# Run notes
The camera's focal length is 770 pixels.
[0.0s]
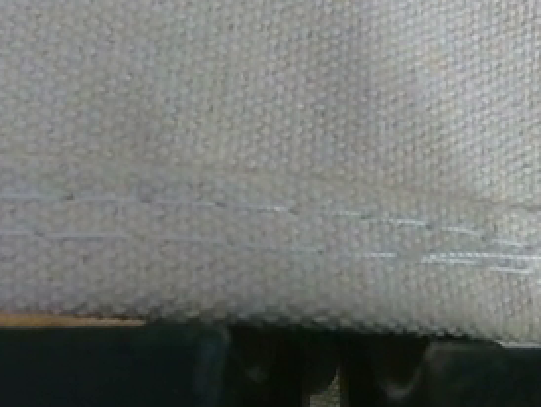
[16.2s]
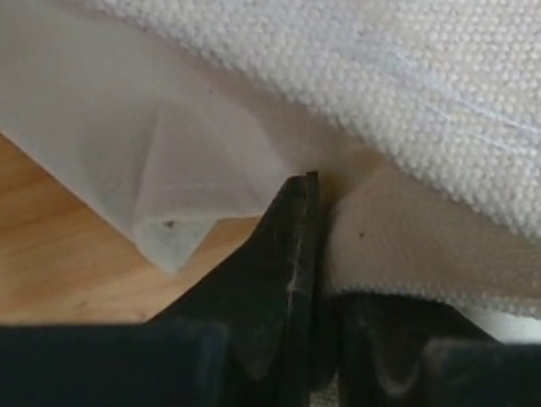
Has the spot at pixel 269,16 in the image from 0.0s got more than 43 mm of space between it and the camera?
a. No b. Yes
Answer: b
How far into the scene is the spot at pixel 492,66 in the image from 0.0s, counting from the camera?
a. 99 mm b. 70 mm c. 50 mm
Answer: b
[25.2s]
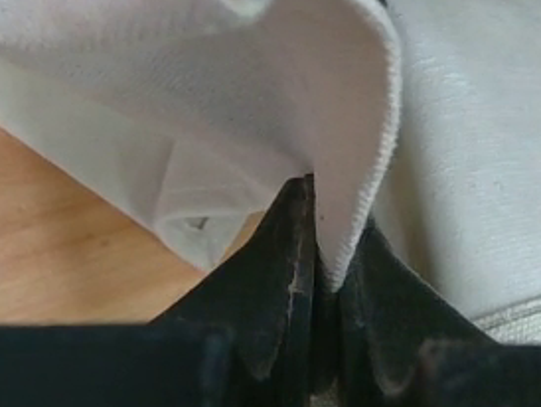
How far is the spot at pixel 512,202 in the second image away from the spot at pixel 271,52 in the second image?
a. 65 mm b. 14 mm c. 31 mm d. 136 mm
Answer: c
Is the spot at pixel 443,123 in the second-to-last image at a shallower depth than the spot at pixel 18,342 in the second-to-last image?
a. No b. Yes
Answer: a
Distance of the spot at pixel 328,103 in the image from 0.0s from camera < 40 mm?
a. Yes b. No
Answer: b
